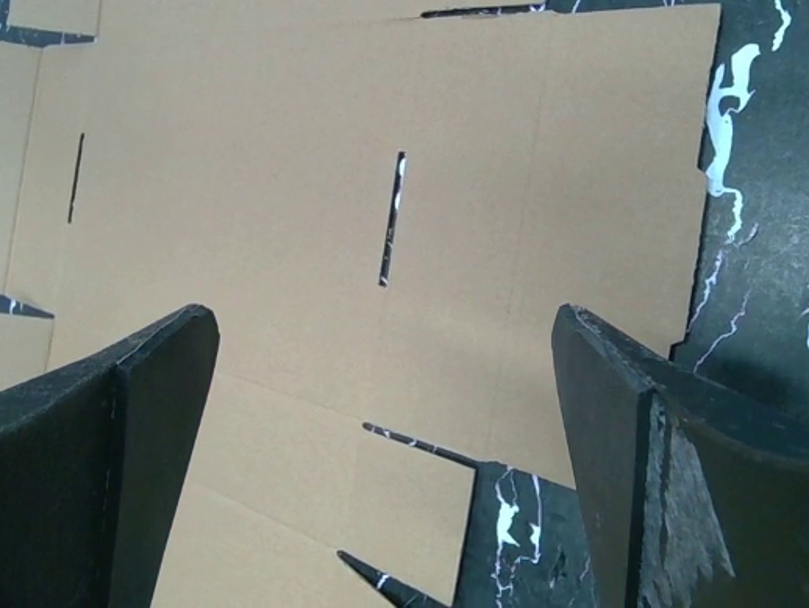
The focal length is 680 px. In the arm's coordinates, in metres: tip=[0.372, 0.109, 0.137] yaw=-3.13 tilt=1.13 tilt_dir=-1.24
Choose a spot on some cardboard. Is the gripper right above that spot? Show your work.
Cardboard: pixel (208, 132)
Going straight down, the gripper lands at: (576, 330)
Offset right in the picture ~ -0.203 m
Offset up in the picture ~ 0.111 m
Picture right, in the arm's axes = (cos(yaw), sin(yaw)) = (cos(-3.13), sin(-3.13)) = (-1.000, -0.012)
Picture up, in the arm's axes = (-sin(yaw), cos(yaw)) = (0.012, -1.000)
Move = offset right * picture right + offset up * picture up = -0.203 * (-1.000, -0.012) + 0.111 * (0.012, -1.000) = (0.204, -0.109) m
New position = tip + move = (0.372, 0.109) + (0.204, -0.109) = (0.576, 0.000) m
Length of the move = sqrt(0.204**2 + (-0.109)**2) = 0.231 m
Lined up (within 0.02 m)? 0.231 >= 0.02, so no
